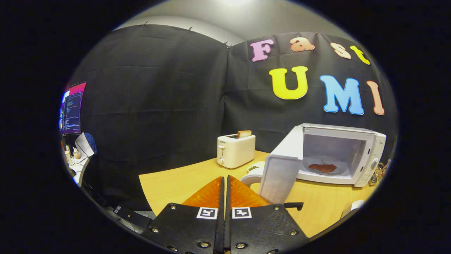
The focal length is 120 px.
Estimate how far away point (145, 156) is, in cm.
69.7
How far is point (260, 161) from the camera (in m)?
0.549
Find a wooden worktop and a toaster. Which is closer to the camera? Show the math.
Wooden worktop: pixel (169, 185), depth ~ 36.8 cm
Toaster: pixel (235, 150), depth ~ 53.2 cm
Depths: 36.8 < 53.2
Closer: wooden worktop
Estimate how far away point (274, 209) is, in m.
0.063
